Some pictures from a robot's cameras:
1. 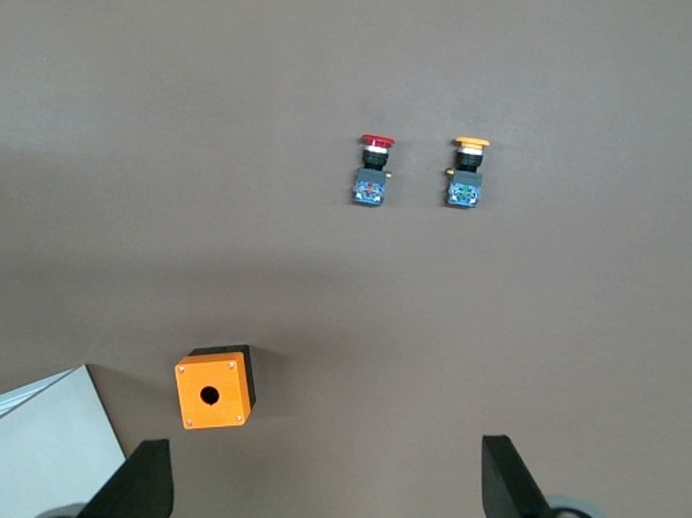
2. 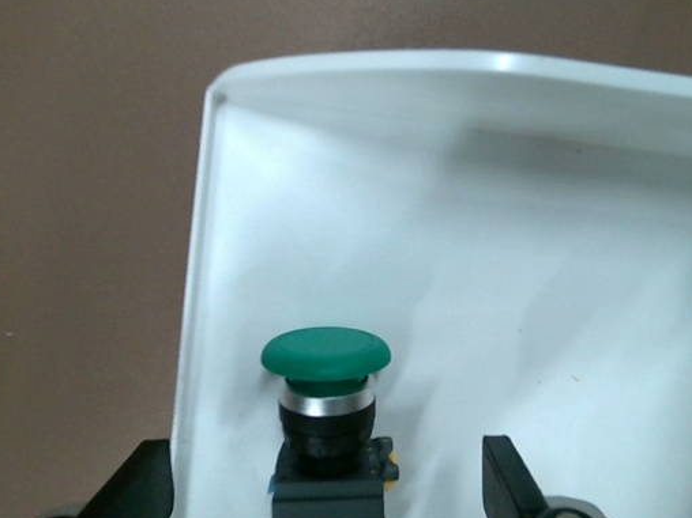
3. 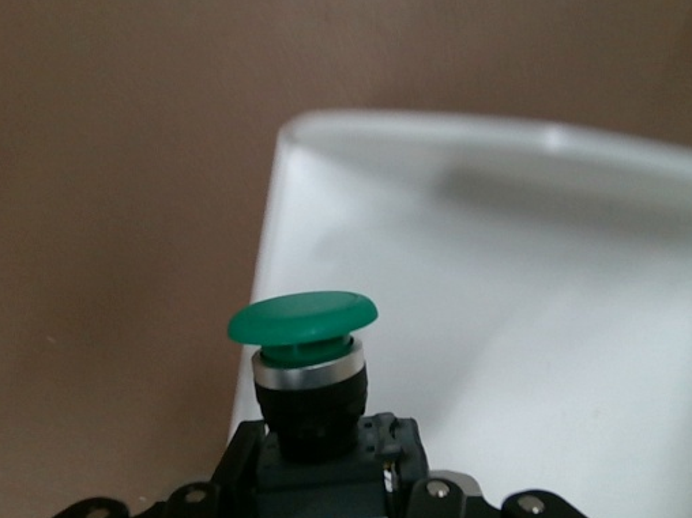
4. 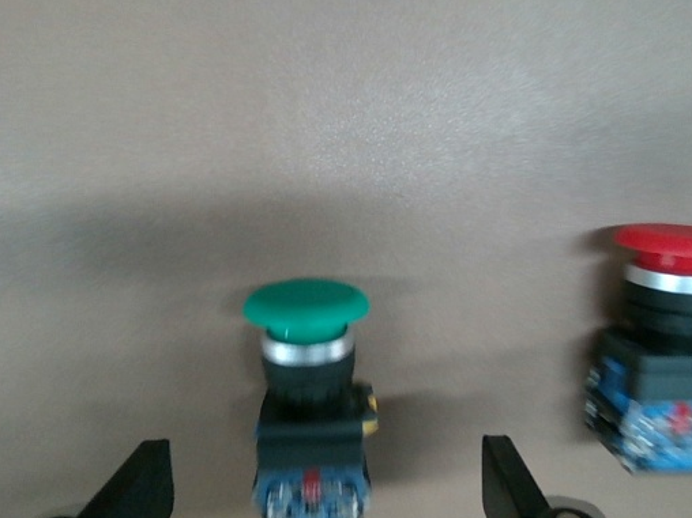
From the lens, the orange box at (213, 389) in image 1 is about 0.615 m away.
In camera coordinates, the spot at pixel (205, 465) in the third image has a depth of 0.271 m.
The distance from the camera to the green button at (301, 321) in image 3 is 0.129 m.
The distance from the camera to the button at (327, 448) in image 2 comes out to 0.177 m.
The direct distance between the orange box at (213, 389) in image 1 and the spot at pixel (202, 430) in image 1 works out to 0.097 m.
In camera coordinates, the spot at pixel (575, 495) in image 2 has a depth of 0.220 m.
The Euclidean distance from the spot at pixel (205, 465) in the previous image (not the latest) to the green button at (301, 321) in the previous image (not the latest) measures 0.180 m.
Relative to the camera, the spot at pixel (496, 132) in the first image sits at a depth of 0.609 m.
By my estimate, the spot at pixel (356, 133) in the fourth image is 0.172 m from the camera.
